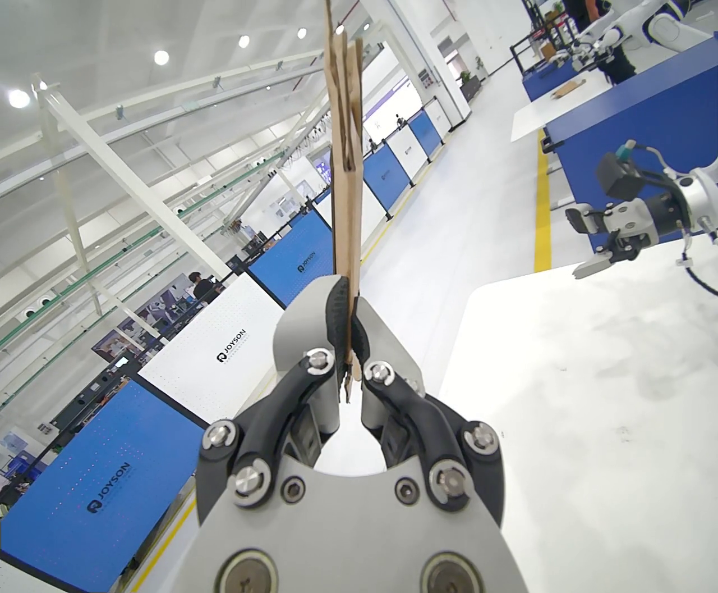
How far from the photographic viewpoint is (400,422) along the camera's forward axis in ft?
0.26

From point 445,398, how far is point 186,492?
2760 mm

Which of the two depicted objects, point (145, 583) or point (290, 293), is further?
point (290, 293)

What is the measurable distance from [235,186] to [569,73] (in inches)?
218.55

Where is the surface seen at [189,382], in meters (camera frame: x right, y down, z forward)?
(-1.403, 0.682, 2.310)

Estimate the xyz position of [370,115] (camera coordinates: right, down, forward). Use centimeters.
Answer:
(47.1, -421.3, 589.4)

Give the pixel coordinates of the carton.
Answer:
[345,167]

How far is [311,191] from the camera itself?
582.5cm

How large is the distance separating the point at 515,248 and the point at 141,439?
10.619 feet

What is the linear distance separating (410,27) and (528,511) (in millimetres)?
7479

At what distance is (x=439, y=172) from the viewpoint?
496.9 cm

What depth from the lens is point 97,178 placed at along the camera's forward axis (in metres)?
3.54

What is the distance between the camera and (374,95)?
19.195 feet

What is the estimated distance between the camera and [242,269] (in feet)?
9.58

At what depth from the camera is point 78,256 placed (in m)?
3.99

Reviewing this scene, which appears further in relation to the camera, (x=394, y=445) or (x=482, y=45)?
(x=482, y=45)

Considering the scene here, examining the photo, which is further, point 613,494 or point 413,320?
point 413,320

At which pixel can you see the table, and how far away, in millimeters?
(588, 422), 382 millimeters

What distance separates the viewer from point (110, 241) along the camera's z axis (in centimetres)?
444.0
